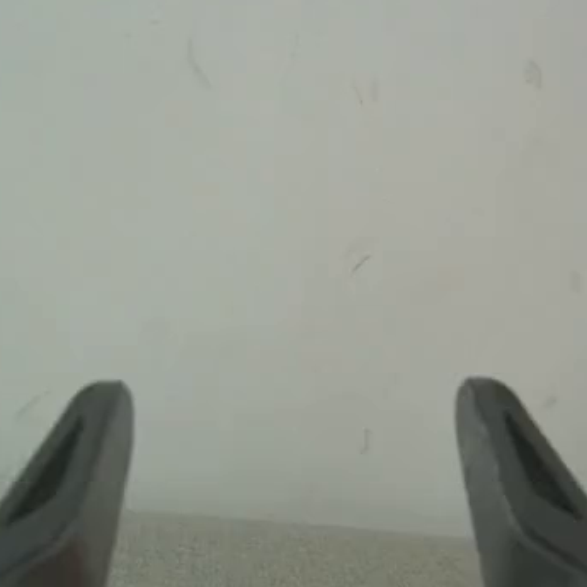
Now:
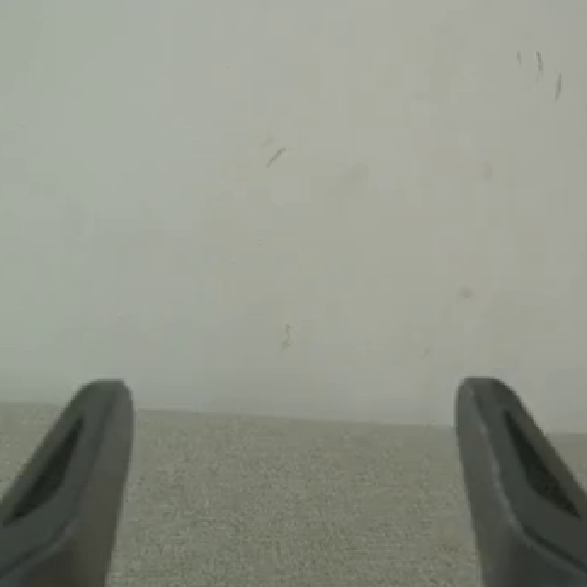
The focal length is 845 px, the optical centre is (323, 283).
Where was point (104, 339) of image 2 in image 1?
[179, 440]
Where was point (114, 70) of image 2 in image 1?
[204, 179]
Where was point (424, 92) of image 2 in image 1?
[509, 204]
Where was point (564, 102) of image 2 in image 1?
out of view
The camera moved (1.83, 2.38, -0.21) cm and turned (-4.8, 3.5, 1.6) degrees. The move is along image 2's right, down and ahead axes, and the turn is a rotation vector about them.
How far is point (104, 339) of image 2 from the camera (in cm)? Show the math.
Same point in image 1: (179, 440)
Lens distortion: small
With the camera's turn undone = (179, 440) rotated by (4.8, -3.5, -1.6) degrees = (131, 374)
Disparity in y = 374 - 339 = 35 px
Pixels from centre = 374 - 283 = 91 px
Depth = (focal length * move down - pixels from centre * move ahead) / disparity = (845 * 2.38 - 91 * (-0.21)) / 35 = (2011.1 - (-19.11)) / 35 = 2030.21 / 35 = 58.0 cm
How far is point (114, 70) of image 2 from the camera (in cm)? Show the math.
Same point in image 1: (204, 179)
Lens distortion: small
With the camera's turn undone = (204, 179) rotated by (4.8, -3.5, -1.6) degrees = (145, 109)
Disparity in y = 109 - 70 = 39 px
Pixels from centre = 109 - 283 = -174 px
Depth = (focal length * move down - pixels from centre * move ahead) / disparity = (845 * 2.38 - (-174) * (-0.21)) / 39 = (2011.1 - 36.54) / 39 = 1974.56 / 39 = 50.6 cm
